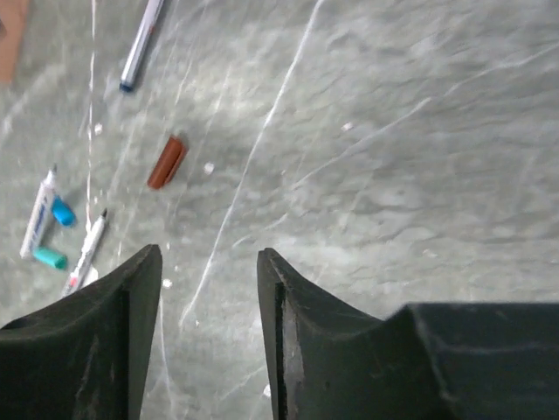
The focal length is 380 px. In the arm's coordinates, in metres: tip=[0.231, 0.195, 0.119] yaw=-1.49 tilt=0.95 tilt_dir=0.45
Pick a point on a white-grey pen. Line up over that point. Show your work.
White-grey pen: pixel (148, 21)
Going straight down, the gripper lands at: (293, 235)
Gap right in the image ≈ -0.108 m
Gap up in the image ≈ 0.158 m
Image right, in the arm's axes = (cos(yaw), sin(yaw)) = (cos(-1.49), sin(-1.49)) = (0.081, -0.997)
Image up, in the arm's axes = (-sin(yaw), cos(yaw)) = (0.997, 0.081)
Move = gap right * image right + gap up * image up = -0.108 * (0.081, -0.997) + 0.158 * (0.997, 0.081) = (0.149, 0.120) m
New position = tip + move = (0.231, 0.195) + (0.149, 0.120) = (0.380, 0.315) m
Distance to move = sqrt(0.149^2 + 0.120^2) = 0.191 m
Already lined up (within 0.02 m)? 0.191 >= 0.02, so no
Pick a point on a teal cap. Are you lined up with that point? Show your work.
Teal cap: pixel (46, 255)
Going straight down, the gripper lands at: (293, 235)
Gap right in the image ≈ -0.225 m
Gap up in the image ≈ -0.025 m
Image right, in the arm's axes = (cos(yaw), sin(yaw)) = (cos(-1.49), sin(-1.49)) = (0.081, -0.997)
Image up, in the arm's axes = (-sin(yaw), cos(yaw)) = (0.997, 0.081)
Move = gap right * image right + gap up * image up = -0.225 * (0.081, -0.997) + (-0.025) * (0.997, 0.081) = (-0.043, 0.222) m
New position = tip + move = (0.231, 0.195) + (-0.043, 0.222) = (0.188, 0.417) m
Distance to move = sqrt((-0.043)^2 + 0.222^2) = 0.226 m
Lined up (within 0.02 m)? 0.226 >= 0.02, so no
